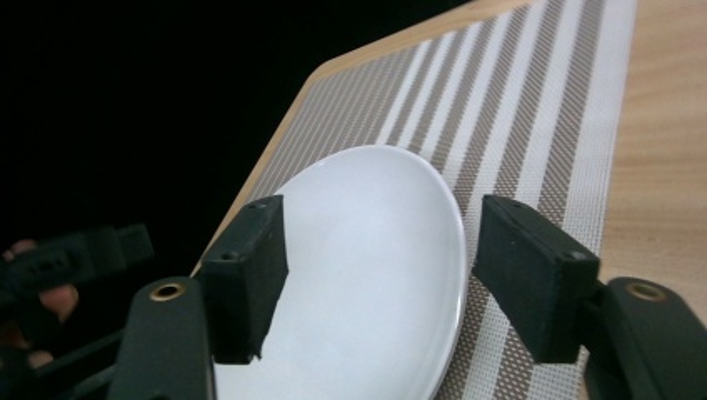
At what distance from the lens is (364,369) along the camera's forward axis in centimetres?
17.1

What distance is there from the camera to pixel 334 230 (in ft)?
0.793

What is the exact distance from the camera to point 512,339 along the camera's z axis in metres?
0.139

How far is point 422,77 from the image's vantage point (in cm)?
28.1

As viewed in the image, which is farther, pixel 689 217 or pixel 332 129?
pixel 332 129

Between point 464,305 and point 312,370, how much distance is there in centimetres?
9.3

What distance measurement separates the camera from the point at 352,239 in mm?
227

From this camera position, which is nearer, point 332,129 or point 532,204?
point 532,204

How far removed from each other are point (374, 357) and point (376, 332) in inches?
0.46

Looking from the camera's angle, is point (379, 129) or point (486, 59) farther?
point (379, 129)

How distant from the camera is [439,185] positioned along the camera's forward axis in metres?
0.186

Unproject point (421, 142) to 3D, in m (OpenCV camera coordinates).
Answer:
(0.045, -0.038, 0.239)

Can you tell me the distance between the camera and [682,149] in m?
0.139

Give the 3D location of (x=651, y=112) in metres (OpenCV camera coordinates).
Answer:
(0.128, -0.037, 0.154)

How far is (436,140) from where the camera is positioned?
230 mm

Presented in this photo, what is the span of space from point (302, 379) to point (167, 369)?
0.156m

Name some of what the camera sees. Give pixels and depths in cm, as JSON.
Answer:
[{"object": "plate", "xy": [367, 275], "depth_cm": 20.3}]

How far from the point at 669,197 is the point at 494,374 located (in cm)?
9.2
